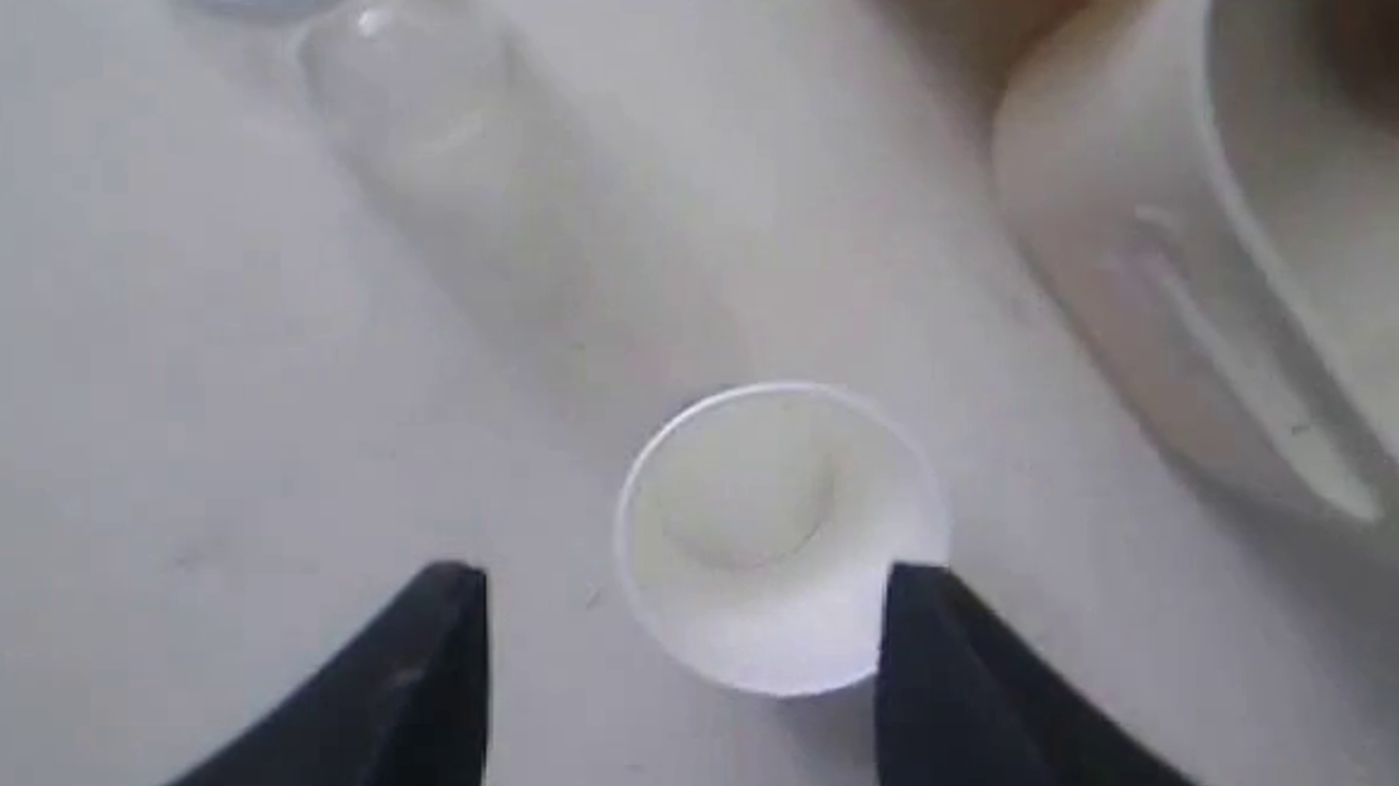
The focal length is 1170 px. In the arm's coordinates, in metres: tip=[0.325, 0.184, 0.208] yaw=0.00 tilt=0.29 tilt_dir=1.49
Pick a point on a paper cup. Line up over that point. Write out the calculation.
Paper cup: pixel (780, 537)
Spot straight below the gripper: (664, 393)
Gap right in the image ≈ 0.034 m
Gap up in the image ≈ -0.041 m
Image right, in the arm's axes = (cos(yaw), sin(yaw)) = (cos(0.00), sin(0.00)) = (1.000, 0.000)
Image up, in the arm's axes = (-sin(yaw), cos(yaw)) = (0.000, 1.000)
Move = gap right × image right + gap up × image up = 0.034 × (1.000, 0.000) + (-0.041) × (0.000, 1.000) = (0.034, -0.041) m
Goal = tip + move = (0.325, 0.184) + (0.034, -0.041) = (0.359, 0.143) m
Distance to move = √(0.034² + (-0.041)²) = 0.053 m
Lined up to begin with (within 0.02 m)? 0.053 ≥ 0.02, so no
